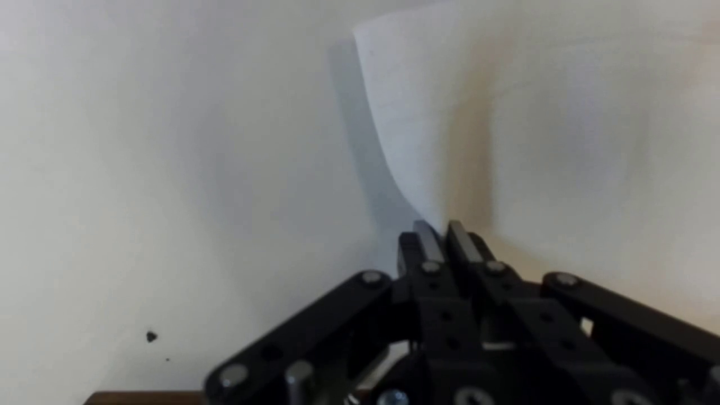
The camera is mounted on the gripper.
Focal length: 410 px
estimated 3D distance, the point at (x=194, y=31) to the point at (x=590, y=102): 6.1 inches.
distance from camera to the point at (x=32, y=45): 6.2 inches.
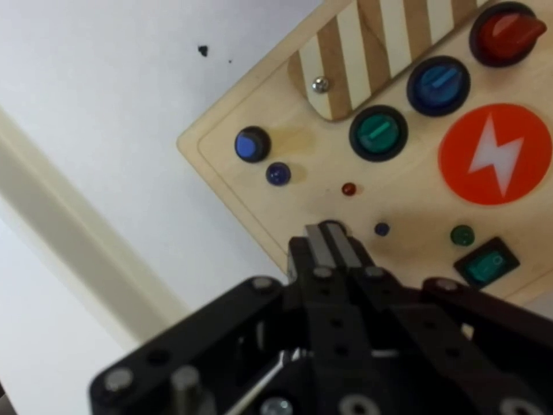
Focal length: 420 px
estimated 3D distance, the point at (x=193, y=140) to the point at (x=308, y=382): 4.9 inches.
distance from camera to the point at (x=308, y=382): 3.5 inches.
